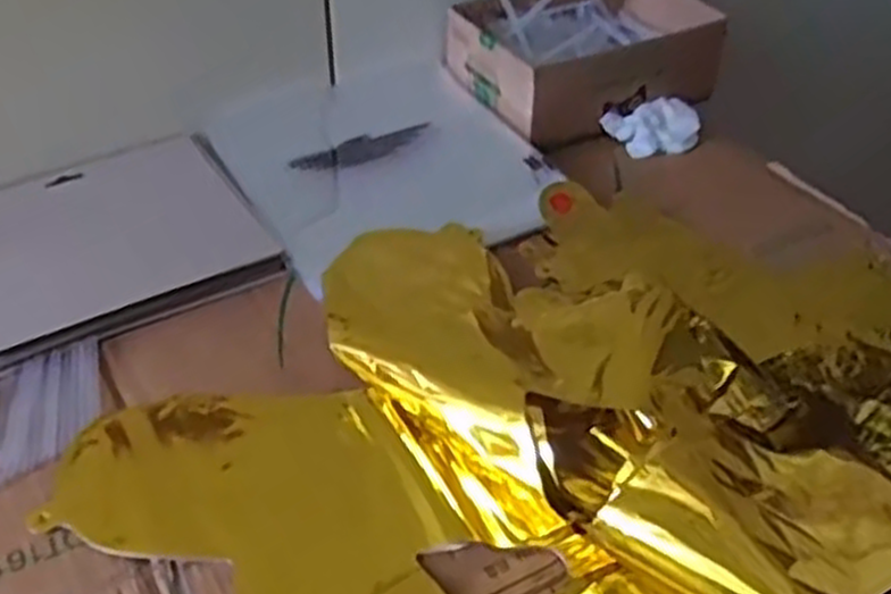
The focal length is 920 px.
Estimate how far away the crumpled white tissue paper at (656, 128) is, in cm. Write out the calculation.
Edge pixels: (605, 133), (695, 109)
Actual size ≈ 7.1 cm
Apparent size = √((695 - 605)² + (133 - 109)²) = 93 px
Distance = focal length × actual size / apparent size = 920 × 7.1 / 93 = 70.2 cm
